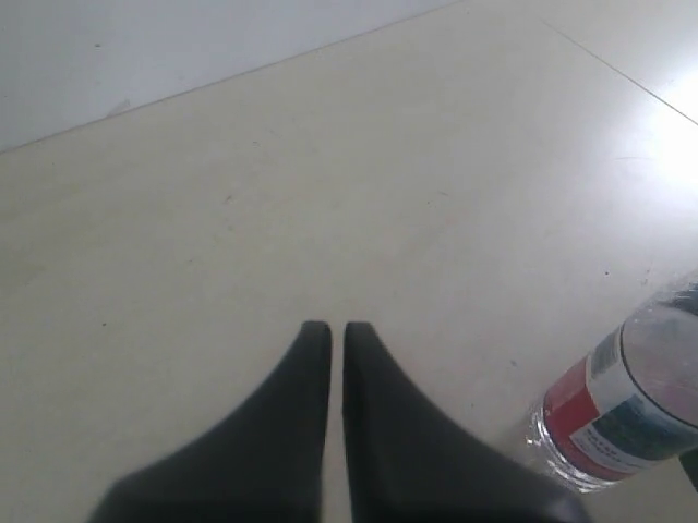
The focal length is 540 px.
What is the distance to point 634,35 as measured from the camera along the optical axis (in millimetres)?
791

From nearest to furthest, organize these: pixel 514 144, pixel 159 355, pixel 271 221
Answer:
pixel 159 355
pixel 271 221
pixel 514 144

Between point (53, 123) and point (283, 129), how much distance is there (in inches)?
7.13

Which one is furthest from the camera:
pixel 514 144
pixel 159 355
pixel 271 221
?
pixel 514 144

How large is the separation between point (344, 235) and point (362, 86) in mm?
204

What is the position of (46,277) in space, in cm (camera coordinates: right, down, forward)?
(-19.1, 2.6, 34.5)

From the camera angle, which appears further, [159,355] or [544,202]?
[544,202]

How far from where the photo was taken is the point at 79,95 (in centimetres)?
41.0

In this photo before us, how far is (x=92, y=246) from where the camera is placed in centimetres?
36.7

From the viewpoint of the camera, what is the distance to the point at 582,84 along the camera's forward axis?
66.4 cm

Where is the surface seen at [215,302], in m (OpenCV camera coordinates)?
(-0.088, 0.044, 0.361)

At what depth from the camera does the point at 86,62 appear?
39.6cm

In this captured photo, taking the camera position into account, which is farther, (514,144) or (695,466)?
(514,144)

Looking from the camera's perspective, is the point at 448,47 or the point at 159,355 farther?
the point at 448,47

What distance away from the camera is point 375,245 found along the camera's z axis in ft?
1.395

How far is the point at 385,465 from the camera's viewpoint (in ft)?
0.202

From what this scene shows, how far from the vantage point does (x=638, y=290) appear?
463 mm

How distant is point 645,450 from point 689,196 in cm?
42.1

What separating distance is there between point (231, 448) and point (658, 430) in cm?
22.6

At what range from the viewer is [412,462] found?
63mm

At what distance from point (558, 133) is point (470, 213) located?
0.187 meters

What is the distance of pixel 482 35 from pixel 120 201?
0.500 metres

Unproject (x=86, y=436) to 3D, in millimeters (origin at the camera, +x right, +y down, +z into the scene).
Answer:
(-141, 108, 294)
